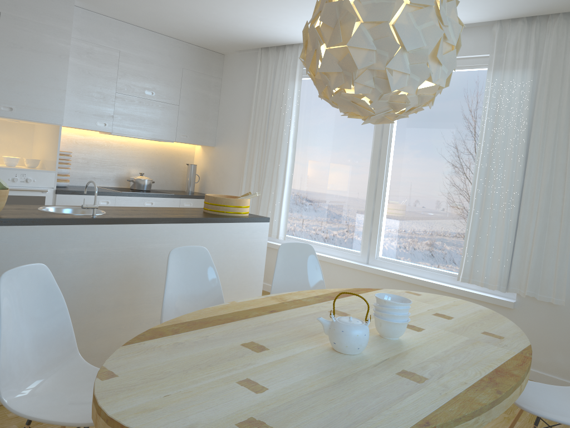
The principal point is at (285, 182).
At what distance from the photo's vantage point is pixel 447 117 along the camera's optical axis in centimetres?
430

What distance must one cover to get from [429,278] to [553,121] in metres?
1.61

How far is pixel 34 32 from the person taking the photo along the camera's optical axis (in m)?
4.27

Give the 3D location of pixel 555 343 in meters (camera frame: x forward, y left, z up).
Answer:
(3.58, -1.97, -1.16)

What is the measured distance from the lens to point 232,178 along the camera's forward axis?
19.4 ft

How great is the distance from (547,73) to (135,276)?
129 inches

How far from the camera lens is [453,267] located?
4.19 meters

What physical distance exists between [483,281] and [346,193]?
161 cm

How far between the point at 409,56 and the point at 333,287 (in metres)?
3.47

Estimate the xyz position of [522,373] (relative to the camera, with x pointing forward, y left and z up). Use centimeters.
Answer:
(176, -85, -68)

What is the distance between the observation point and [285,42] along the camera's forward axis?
524 cm

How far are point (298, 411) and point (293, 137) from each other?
412cm

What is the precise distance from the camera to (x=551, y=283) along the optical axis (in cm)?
355

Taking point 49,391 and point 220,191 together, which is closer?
point 49,391

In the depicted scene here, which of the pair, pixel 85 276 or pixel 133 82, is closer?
pixel 85 276

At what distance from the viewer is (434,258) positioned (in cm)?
431

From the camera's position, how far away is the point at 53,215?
2870 mm

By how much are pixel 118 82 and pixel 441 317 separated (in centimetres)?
407

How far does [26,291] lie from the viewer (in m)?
1.84

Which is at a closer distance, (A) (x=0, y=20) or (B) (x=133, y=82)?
(A) (x=0, y=20)

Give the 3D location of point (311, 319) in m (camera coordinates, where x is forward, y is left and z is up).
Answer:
(2.14, -0.11, -0.59)

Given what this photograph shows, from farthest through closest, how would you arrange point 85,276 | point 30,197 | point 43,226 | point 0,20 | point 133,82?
point 133,82 → point 30,197 → point 0,20 → point 85,276 → point 43,226

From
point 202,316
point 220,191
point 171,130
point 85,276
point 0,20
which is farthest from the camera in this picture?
point 220,191
